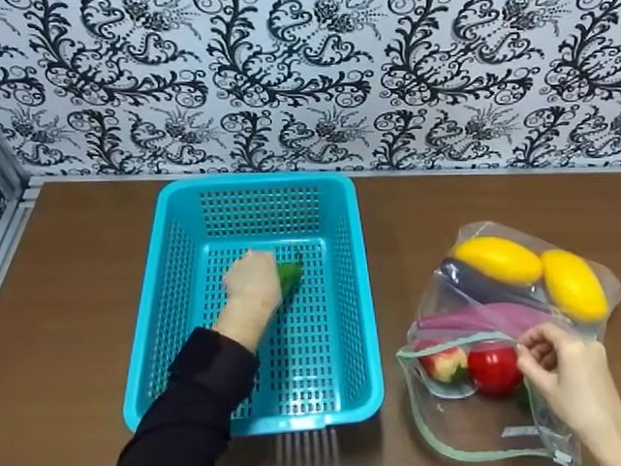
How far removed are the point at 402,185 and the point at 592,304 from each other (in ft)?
1.238

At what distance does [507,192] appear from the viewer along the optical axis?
0.872 metres

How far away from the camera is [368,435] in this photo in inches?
23.05

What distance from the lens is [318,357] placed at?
0.645m

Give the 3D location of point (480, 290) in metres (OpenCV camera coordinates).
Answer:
(0.224, 0.075, 0.656)

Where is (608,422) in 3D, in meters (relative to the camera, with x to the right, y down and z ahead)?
(0.244, 0.154, 0.396)

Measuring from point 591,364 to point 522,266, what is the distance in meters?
0.278

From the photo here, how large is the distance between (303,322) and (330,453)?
0.171 meters

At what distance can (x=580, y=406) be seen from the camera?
405 millimetres

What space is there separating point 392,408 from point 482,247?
256 millimetres

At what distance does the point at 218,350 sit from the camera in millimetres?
447

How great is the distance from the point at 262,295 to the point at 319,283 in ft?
0.683

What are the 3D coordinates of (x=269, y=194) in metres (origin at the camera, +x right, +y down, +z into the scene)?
(-0.058, -0.054, 0.726)

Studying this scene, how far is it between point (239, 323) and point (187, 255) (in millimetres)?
255

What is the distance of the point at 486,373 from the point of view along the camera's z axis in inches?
23.37

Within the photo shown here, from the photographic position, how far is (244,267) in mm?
548

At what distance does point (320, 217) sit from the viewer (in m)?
0.736

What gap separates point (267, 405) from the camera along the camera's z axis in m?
0.610
